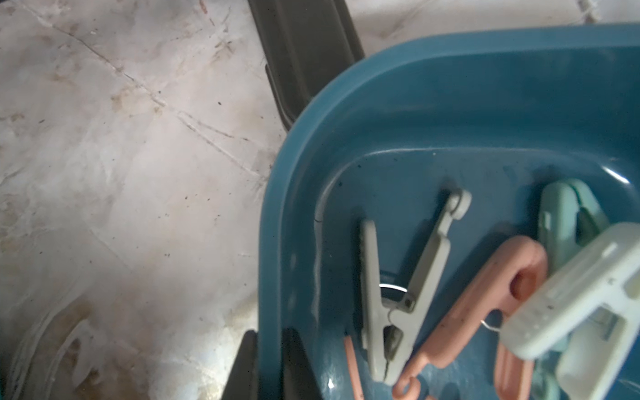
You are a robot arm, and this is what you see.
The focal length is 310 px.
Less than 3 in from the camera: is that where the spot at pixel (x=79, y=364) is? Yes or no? No.
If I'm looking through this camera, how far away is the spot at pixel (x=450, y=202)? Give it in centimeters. Approximately 13.9 cm.
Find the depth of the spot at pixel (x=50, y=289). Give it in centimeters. Approximately 14.1 cm.
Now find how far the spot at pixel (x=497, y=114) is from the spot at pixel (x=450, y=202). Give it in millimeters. Approximately 36 mm.
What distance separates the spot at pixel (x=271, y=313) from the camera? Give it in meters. Approximately 0.076 m.
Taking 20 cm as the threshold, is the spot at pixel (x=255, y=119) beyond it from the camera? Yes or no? No.
